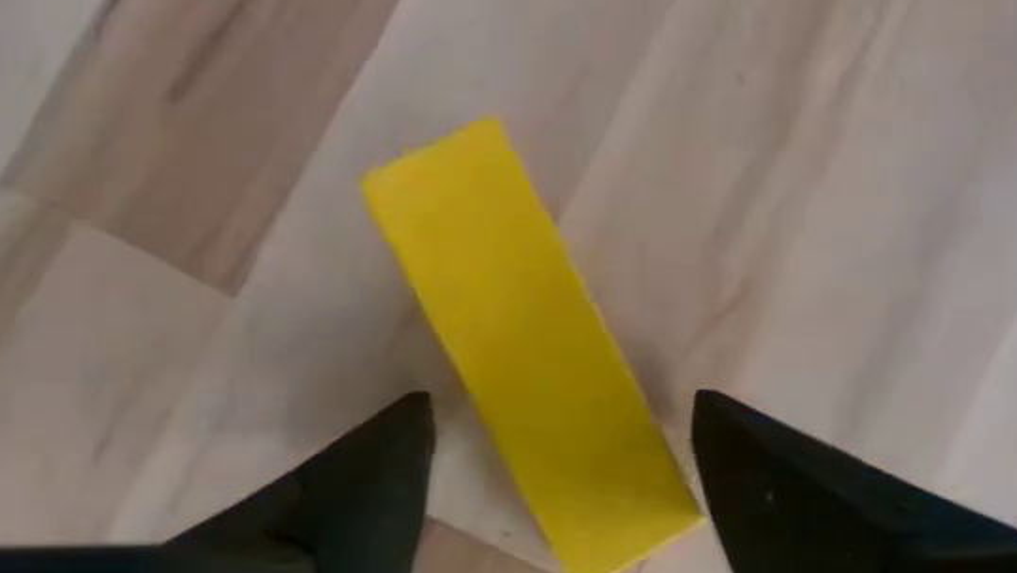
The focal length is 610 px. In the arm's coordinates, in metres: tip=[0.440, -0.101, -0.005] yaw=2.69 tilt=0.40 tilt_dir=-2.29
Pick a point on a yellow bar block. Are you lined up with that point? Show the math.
Yellow bar block: at (464, 218)
Where the gripper would land: (568, 415)
Offset right in the picture ≈ -0.019 m
Offset up in the picture ≈ 0.032 m
Picture right, in the arm's axes = (cos(yaw), sin(yaw)) = (cos(2.69), sin(2.69)) = (-0.900, 0.436)
Picture up, in the arm's axes = (-sin(yaw), cos(yaw)) = (-0.436, -0.900)
Move = offset right × picture right + offset up × picture up = -0.019 × (-0.900, 0.436) + 0.032 × (-0.436, -0.900) = (0.003, -0.037) m
Goal = tip + move = (0.440, -0.101) + (0.003, -0.037) = (0.443, -0.138) m
Length of the move = √(0.003² + (-0.037)²) = 0.037 m
Lined up (within 0.02 m)? 0.037 ≥ 0.02, so no
